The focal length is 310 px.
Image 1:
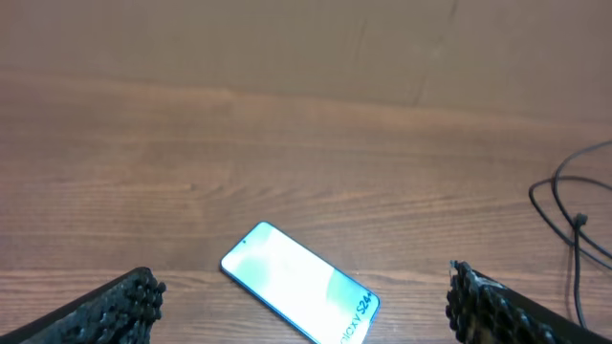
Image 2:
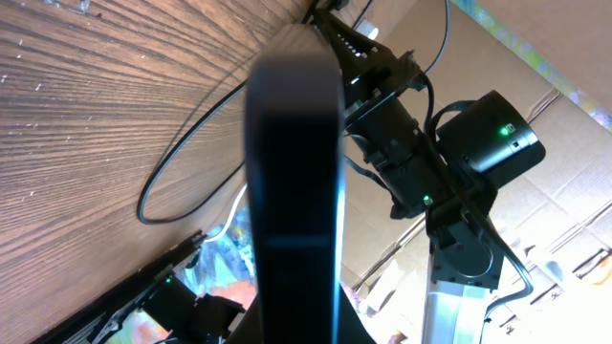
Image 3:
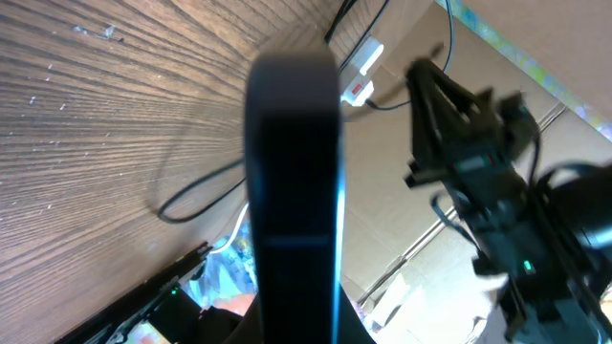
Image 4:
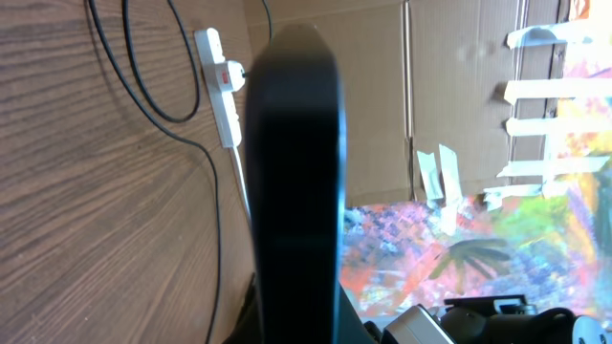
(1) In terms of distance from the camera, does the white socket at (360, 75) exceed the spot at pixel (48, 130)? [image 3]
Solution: yes
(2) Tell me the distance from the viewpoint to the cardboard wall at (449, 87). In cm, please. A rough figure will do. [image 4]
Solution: 91 cm
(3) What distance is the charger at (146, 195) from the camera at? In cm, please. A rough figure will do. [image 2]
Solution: 28 cm
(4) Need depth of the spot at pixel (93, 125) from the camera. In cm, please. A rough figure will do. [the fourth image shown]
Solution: 27 cm
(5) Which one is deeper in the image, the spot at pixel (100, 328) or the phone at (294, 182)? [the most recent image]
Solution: the spot at pixel (100, 328)
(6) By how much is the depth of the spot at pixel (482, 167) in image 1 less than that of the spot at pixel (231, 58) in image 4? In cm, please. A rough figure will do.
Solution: 18 cm
